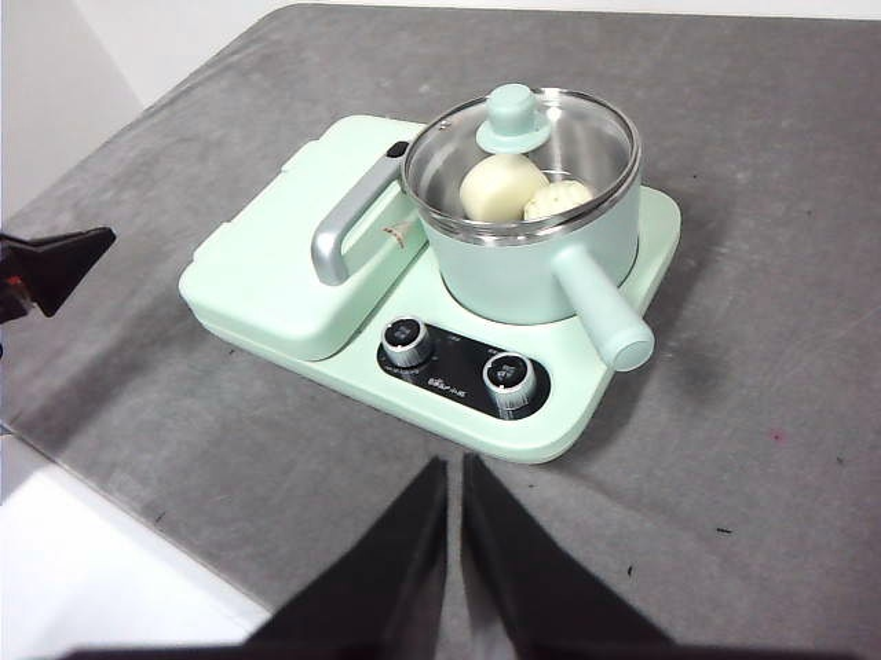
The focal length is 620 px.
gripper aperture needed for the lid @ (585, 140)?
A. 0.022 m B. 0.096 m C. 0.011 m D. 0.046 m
B. 0.096 m
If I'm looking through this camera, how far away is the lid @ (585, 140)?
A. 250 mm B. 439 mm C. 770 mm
B. 439 mm
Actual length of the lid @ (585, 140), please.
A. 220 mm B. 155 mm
B. 155 mm
